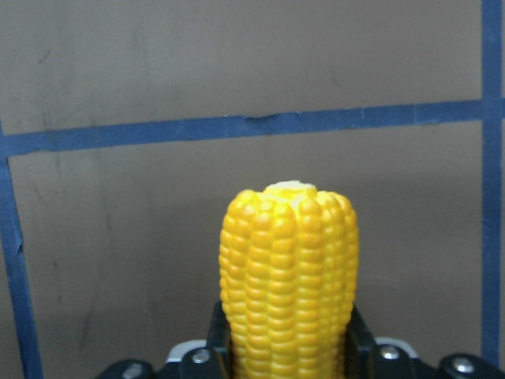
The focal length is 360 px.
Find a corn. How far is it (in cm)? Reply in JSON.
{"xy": [288, 248], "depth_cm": 11.5}
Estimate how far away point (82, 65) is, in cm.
17.1
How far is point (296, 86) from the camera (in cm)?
17.3
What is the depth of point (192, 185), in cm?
17.8
